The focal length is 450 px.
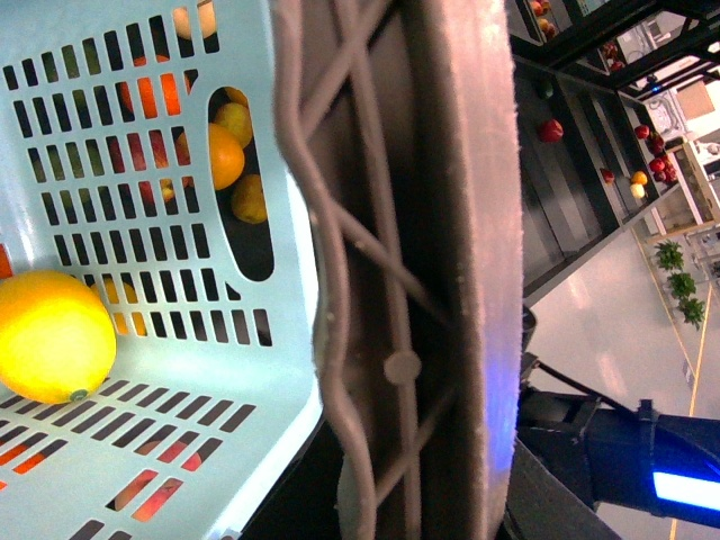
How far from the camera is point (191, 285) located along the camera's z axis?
0.270m

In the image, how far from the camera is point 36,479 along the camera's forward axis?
21.7 cm

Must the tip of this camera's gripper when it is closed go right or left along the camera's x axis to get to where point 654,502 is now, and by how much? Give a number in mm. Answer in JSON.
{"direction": "right", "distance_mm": 166}

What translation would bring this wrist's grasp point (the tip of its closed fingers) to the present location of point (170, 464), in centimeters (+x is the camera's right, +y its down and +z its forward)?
(-10.1, 7.1, 11.6)

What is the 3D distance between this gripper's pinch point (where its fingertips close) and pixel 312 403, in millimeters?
155

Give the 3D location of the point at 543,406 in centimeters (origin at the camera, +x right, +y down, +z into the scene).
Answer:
(13.0, 9.3, 31.4)

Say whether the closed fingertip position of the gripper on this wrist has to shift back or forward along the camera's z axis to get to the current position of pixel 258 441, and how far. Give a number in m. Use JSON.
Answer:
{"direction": "forward", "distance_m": 0.122}

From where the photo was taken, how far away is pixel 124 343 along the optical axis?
0.967 feet

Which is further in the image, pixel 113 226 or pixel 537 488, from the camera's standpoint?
pixel 113 226

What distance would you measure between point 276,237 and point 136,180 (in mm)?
94

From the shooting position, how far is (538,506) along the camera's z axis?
0.066m

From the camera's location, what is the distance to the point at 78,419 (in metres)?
0.254

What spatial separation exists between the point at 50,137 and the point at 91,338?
122 mm

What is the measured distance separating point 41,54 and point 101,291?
0.461ft

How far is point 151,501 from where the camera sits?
0.198 m

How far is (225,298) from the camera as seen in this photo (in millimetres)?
264

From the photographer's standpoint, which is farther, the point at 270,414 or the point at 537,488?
the point at 270,414

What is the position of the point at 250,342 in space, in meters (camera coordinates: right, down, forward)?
(-0.064, 0.040, 0.265)

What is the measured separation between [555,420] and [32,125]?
0.377 m

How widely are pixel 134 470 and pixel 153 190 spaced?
5.86 inches

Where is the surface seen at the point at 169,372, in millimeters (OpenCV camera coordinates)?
(-121, 63, 285)

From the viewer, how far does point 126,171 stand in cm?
25.5

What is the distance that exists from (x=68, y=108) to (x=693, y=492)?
1.363ft

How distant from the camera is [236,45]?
8.31 inches
